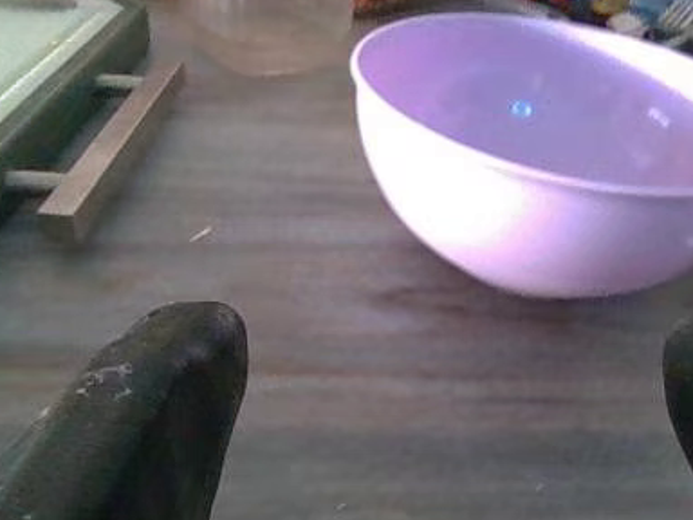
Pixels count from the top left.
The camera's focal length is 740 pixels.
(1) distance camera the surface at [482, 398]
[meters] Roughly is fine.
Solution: Depth: 0.20 meters.
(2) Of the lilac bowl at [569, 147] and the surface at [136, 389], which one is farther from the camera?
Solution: The lilac bowl at [569, 147] is the more distant one.
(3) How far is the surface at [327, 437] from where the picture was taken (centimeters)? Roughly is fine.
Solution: Its depth is about 19 centimeters.
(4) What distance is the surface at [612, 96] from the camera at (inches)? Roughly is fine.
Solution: Somewhere near 11 inches.
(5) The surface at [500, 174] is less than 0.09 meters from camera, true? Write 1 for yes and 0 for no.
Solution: 0
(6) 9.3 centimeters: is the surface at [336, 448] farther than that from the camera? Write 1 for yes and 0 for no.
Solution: 1
